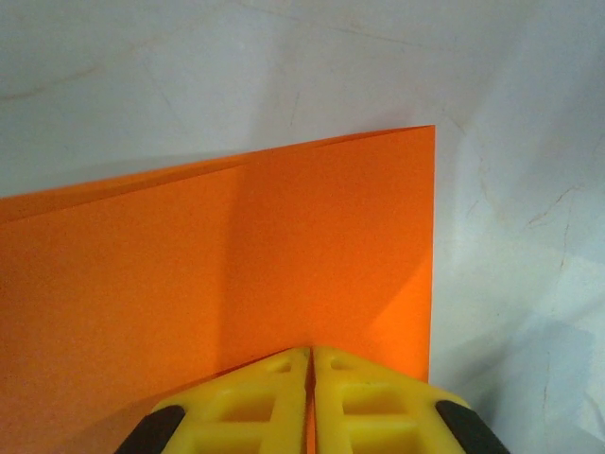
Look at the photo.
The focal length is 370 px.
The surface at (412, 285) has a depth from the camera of 10.9 cm.
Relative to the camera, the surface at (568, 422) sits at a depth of 22.5 cm.
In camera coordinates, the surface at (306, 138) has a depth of 8.0 cm.
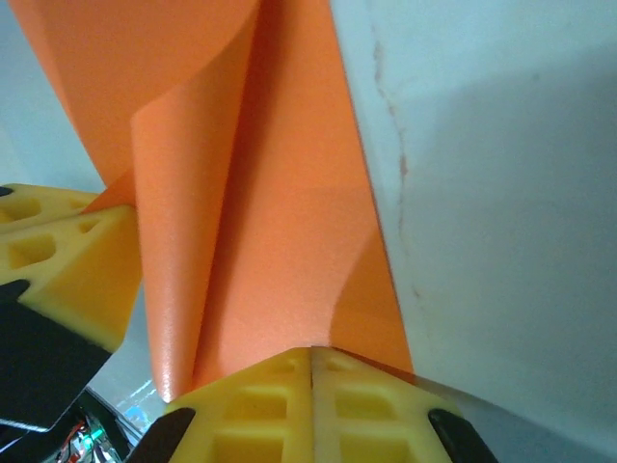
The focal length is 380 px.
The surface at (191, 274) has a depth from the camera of 9.3 cm.
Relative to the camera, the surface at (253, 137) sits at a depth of 7.4 cm.
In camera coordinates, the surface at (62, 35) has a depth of 10.5 cm.
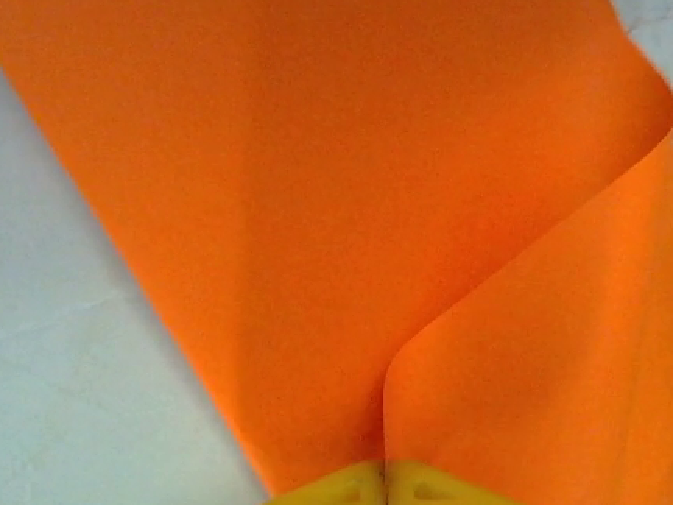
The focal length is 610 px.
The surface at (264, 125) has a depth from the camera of 9.6 cm.
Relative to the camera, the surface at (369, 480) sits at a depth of 8.2 cm.
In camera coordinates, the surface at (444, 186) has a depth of 10.3 cm.
